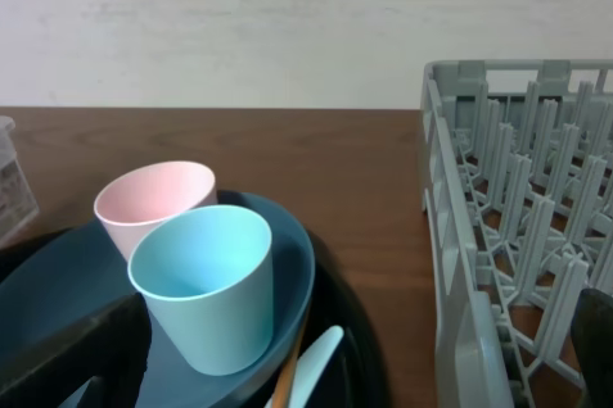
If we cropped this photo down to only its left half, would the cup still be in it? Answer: Yes.
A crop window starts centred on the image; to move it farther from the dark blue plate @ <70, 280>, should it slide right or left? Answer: Right.
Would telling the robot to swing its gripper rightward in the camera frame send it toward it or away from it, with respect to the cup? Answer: Away from it.
